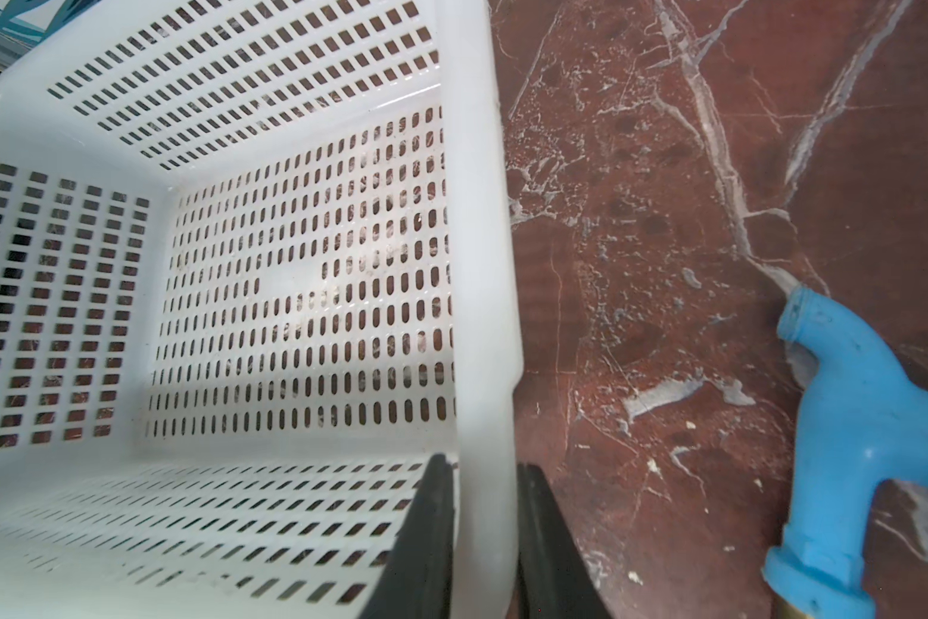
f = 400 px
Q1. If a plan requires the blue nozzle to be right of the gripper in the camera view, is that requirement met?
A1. yes

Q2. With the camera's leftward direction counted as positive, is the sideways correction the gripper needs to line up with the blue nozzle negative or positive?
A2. negative

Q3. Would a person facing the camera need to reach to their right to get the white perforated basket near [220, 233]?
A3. yes

